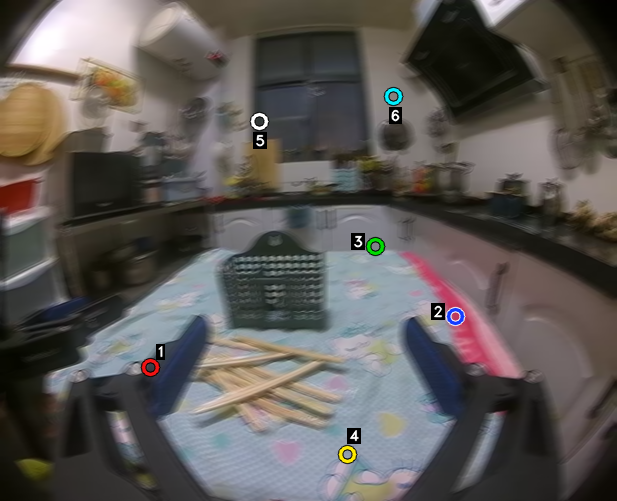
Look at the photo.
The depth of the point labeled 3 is 160.3 centimeters.
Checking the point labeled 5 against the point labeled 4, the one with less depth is the point labeled 4.
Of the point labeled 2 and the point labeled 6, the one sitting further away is the point labeled 6.
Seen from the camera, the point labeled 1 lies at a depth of 6.5 centimeters.
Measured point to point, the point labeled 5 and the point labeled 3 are 168.4 centimeters apart.
